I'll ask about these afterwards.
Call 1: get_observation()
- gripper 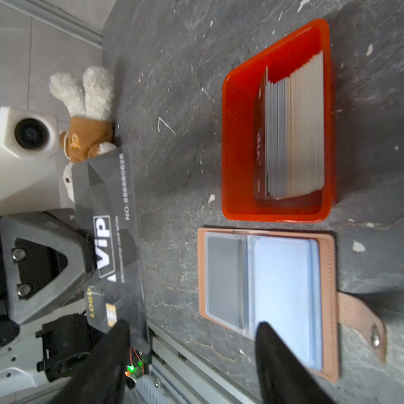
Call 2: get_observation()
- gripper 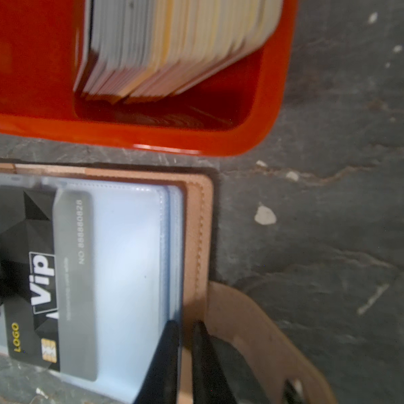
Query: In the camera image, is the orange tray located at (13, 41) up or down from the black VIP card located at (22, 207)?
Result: up
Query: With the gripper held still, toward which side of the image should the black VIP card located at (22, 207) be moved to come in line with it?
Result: right
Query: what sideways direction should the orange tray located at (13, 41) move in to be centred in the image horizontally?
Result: right
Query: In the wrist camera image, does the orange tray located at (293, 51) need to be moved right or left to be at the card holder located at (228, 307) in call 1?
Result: left
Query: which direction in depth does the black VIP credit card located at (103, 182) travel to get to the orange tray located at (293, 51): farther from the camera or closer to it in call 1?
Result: farther
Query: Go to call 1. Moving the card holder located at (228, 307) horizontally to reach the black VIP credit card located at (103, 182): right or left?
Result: left
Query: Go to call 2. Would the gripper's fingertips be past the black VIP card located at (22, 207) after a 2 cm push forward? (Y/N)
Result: N
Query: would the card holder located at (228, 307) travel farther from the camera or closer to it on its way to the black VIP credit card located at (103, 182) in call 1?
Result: closer
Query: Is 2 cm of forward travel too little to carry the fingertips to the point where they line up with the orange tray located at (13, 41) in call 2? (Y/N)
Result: Y
